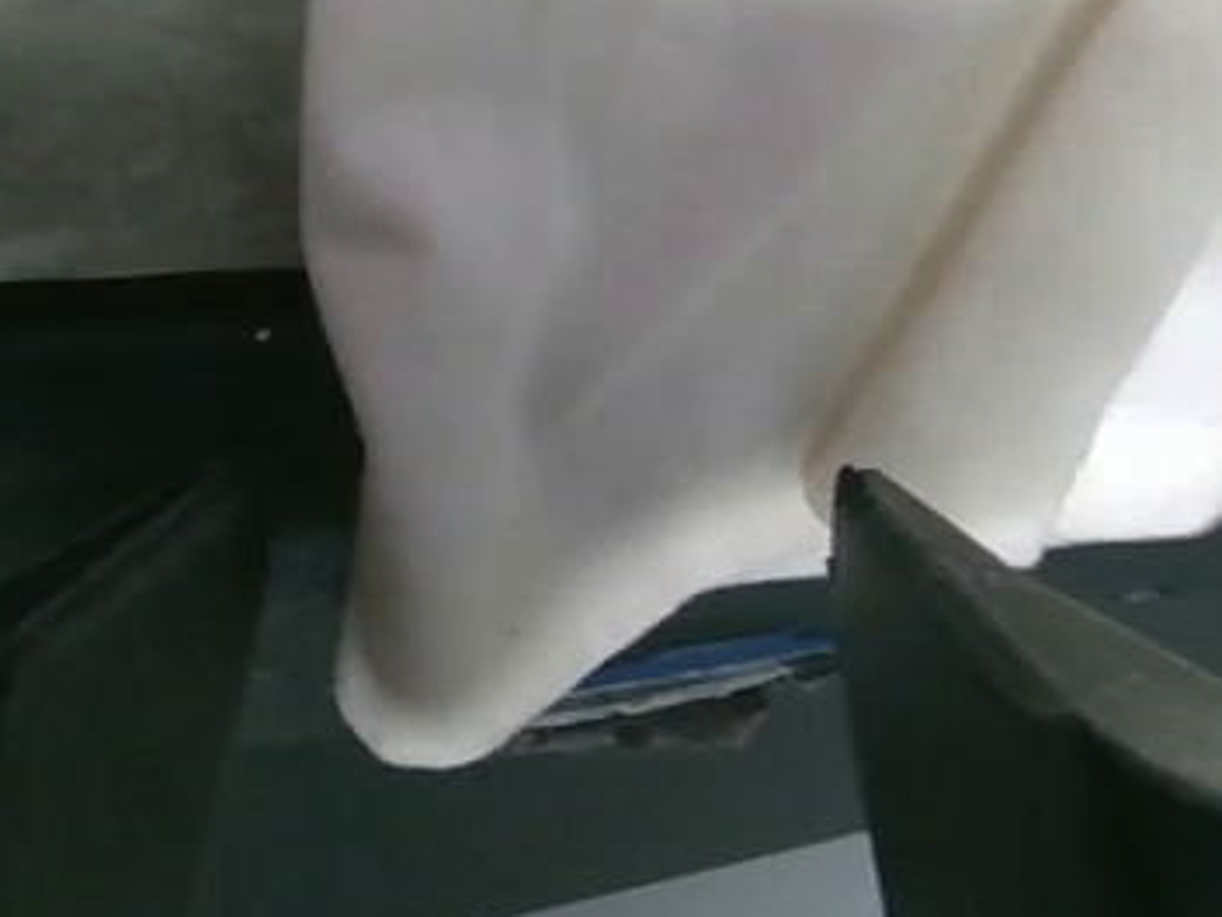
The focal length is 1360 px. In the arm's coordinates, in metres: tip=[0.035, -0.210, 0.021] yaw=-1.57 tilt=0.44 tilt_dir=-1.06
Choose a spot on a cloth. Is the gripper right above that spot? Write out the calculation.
Cloth: pixel (1025, 1)
Spot straight below the gripper: (543, 483)
Offset right in the image ~ 0.062 m
Offset up in the image ~ 0.042 m
Image right, in the arm's axes = (cos(yaw), sin(yaw)) = (cos(-1.57), sin(-1.57)) = (0.001, -1.000)
Image up, in the arm's axes = (-sin(yaw), cos(yaw)) = (1.000, 0.001)
Move = offset right * image right + offset up * image up = 0.062 * (0.001, -1.000) + 0.042 * (1.000, 0.001) = (0.042, -0.062) m
Goal = tip + move = (0.035, -0.210) + (0.042, -0.062) = (0.077, -0.272) m
Distance to move = sqrt(0.042**2 + (-0.062)**2) = 0.075 m
Lined up (within 0.02 m)? 0.075 >= 0.02, so no
